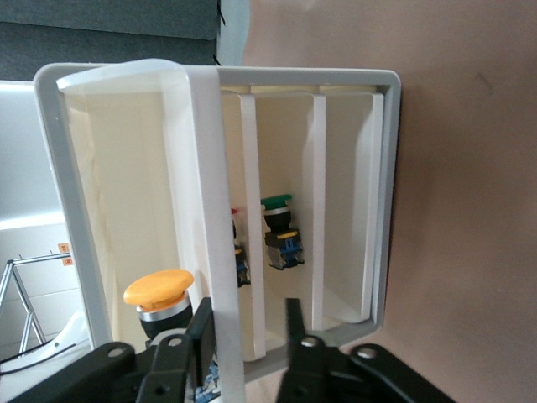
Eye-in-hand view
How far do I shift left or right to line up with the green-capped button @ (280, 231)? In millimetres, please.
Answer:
20 to the right
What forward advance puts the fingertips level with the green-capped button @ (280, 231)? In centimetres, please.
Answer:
19.1
